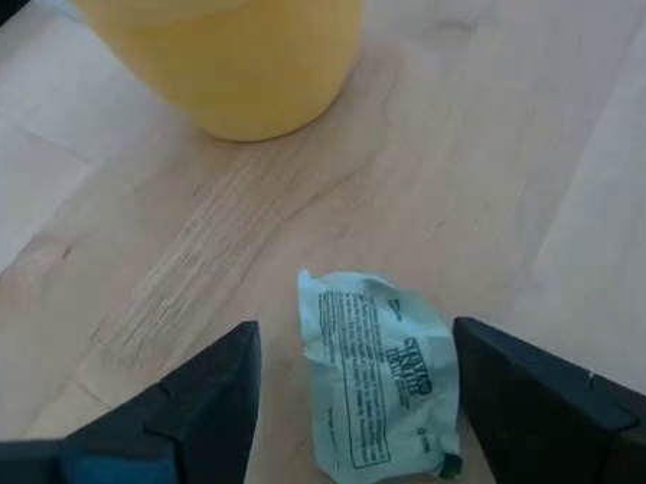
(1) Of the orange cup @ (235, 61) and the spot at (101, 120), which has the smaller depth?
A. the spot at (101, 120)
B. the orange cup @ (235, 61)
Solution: B
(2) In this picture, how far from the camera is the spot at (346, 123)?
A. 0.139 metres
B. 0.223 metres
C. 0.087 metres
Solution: A
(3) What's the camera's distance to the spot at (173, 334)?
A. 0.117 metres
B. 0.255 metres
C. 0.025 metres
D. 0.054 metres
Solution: A
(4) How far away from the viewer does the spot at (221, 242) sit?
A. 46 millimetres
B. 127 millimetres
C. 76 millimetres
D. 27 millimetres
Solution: B
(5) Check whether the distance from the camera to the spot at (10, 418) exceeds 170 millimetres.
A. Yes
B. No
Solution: B
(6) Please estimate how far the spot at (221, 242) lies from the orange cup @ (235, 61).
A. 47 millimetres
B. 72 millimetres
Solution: A
